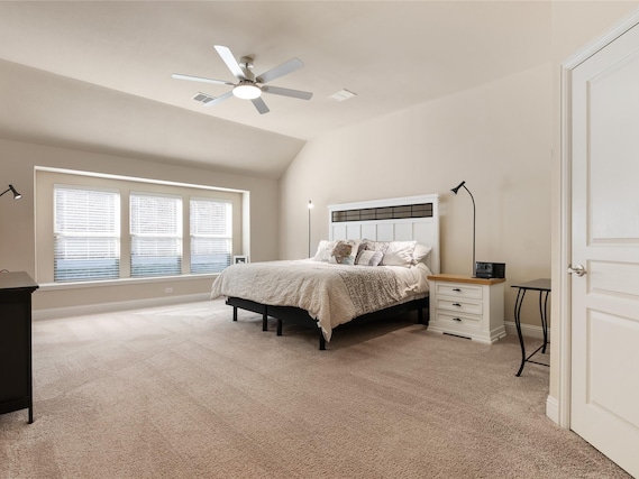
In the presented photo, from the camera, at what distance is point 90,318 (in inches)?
201

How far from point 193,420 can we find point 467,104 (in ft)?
15.2

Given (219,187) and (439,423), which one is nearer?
(439,423)

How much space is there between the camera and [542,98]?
13.2 ft

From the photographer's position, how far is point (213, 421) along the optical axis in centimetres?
216

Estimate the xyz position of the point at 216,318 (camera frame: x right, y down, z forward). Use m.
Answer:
(-1.46, 1.11, 5.03)

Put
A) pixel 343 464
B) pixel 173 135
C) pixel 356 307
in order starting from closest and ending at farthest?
pixel 343 464 < pixel 356 307 < pixel 173 135

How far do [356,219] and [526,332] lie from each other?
290cm

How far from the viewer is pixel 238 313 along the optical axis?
5295 millimetres

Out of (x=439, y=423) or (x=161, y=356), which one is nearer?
(x=439, y=423)

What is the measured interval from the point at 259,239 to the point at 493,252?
4506mm

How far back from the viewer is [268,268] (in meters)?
4.26

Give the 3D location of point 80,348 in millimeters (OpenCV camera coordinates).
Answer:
(-2449, 1115, 3625)

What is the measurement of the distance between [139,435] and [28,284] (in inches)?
45.6

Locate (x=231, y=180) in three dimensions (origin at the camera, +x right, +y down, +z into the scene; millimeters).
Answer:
(-1724, -1169, 7003)

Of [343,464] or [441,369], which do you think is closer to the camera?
[343,464]

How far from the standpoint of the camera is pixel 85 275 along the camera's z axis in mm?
5680

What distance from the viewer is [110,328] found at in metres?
4.49

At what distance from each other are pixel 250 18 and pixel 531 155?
10.9ft

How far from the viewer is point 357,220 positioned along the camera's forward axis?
5.94m

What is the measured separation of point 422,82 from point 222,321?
3.98m

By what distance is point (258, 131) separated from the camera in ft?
20.3

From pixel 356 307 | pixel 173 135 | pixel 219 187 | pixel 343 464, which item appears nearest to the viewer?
pixel 343 464
